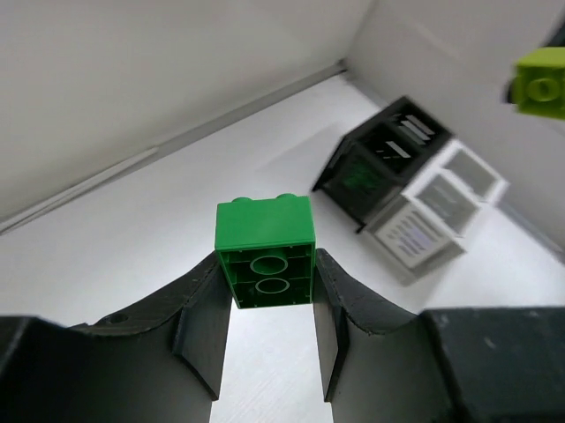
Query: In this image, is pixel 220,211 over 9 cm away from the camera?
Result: yes
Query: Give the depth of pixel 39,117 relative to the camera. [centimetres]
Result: roughly 36.7 cm
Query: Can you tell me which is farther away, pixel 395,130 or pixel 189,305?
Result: pixel 395,130
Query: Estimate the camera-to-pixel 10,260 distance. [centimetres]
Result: roughly 38.9 cm
